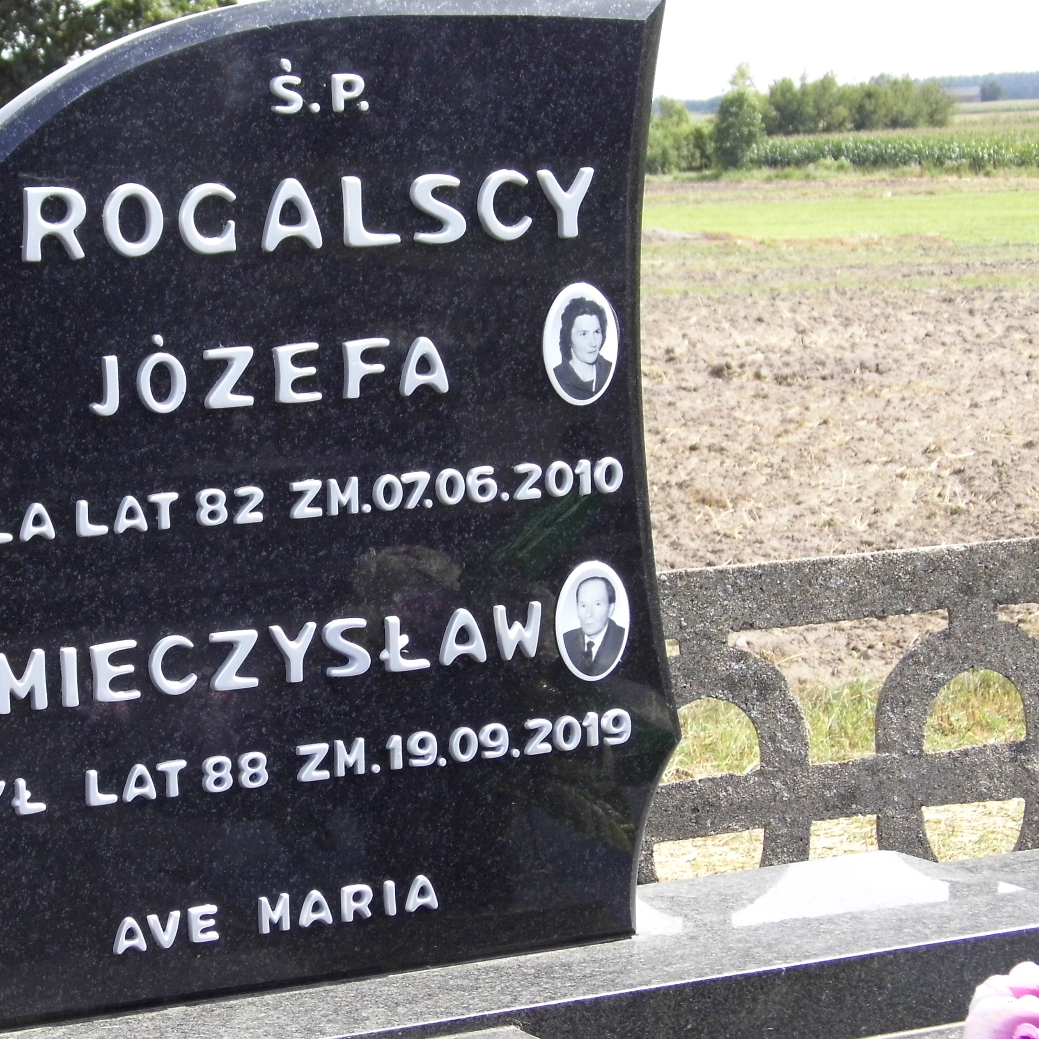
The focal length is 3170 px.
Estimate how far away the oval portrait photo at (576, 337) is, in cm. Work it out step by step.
Endpoints: (580, 283), (580, 405)
Physical span ≈ 10.8 cm
Apparent span = 405 - 283 = 122 px
Depth = focal length × physical span / apparent span = 3170 × 10.8 / 122 = 280.6 cm
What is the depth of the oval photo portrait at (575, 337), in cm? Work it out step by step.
Endpoints: (578, 283), (578, 405)
Physical span ≈ 10.8 cm
Apparent span = 405 - 283 = 122 px
Depth = focal length × physical span / apparent span = 3170 × 10.8 / 122 = 280.6 cm
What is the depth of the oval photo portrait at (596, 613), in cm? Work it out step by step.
Endpoints: (594, 560), (589, 679)
Physical span ≈ 10.7 cm
Apparent span = √((594 - 589)² + (679 - 560)²) = 119 px
Depth = focal length × physical span / apparent span = 3170 × 10.7 / 119 = 285.0 cm
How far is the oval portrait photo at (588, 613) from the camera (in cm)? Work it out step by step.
Endpoints: (592, 560), (592, 680)
Physical span ≈ 10.8 cm
Apparent span = 680 - 560 = 120 px
Depth = focal length × physical span / apparent span = 3170 × 10.8 / 120 = 285.3 cm
